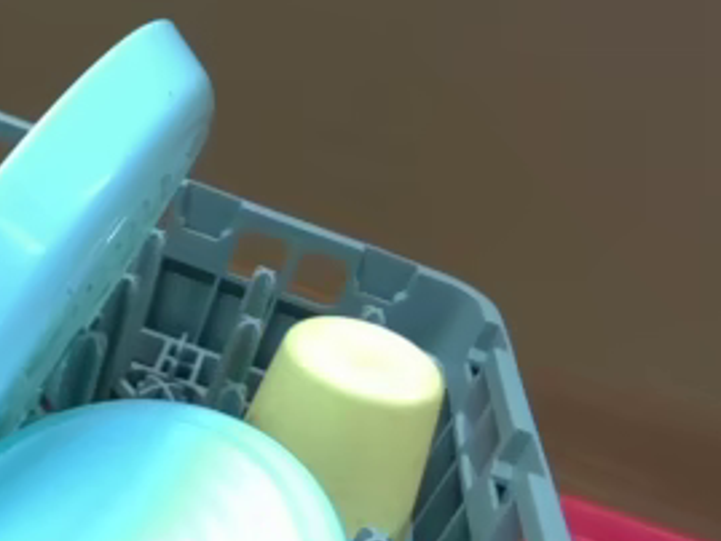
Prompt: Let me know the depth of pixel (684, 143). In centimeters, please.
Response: Approx. 60.1 centimeters.

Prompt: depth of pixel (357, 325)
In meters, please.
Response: Approx. 0.315 meters.

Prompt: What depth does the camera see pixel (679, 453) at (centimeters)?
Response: Approx. 61.8 centimeters.

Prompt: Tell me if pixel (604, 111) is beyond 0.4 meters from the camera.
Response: Yes.

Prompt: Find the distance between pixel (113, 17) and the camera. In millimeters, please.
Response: Approx. 548 millimeters.

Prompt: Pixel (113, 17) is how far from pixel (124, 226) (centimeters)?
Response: Approx. 41.2 centimeters.

